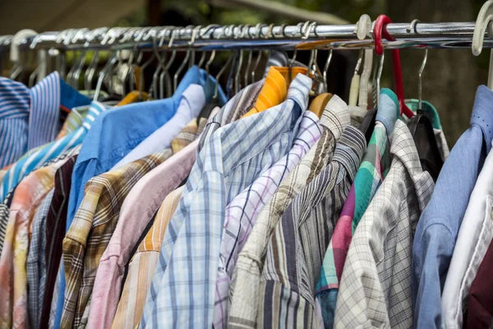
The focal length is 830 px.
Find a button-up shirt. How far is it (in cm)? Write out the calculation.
Position in the image: (251, 208)
Endpoints: (214, 325), (309, 113)
Size in pixels = √((309 − 214)² + (325 − 113)²) = 232 px
Actual size ≈ 33.3 cm
Distance from the camera = focal length × actual size / size in pixels = 830 × 33.3 / 232 = 119.1 cm
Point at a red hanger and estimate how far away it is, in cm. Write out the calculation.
Position in the image: (394, 59)
Endpoints: (378, 16), (408, 117)
Size in pixels = √((408 − 378)² + (117 − 16)²) = 105 px
Actual size ≈ 16.6 cm
Distance from the camera = focal length × actual size / size in pixels = 830 × 16.6 / 105 = 131.2 cm
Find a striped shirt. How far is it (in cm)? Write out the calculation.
Position in the image: (306, 239)
Endpoints: (269, 326), (353, 127)
Size in pixels = √((353 − 269)² + (326 − 127)²) = 216 px
Actual size ≈ 29.5 cm
Distance from the camera = focal length × actual size / size in pixels = 830 × 29.5 / 216 = 113.4 cm
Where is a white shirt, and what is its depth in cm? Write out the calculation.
Position in the image: (170, 127)
Endpoints: (112, 169), (204, 93)
Size in pixels = √((204 − 112)² + (169 − 93)²) = 119 px
Actual size ≈ 21.1 cm
Distance from the camera = focal length × actual size / size in pixels = 830 × 21.1 / 119 = 147.2 cm
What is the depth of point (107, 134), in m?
1.40
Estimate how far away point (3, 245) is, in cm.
137.8
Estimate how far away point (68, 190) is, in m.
1.36
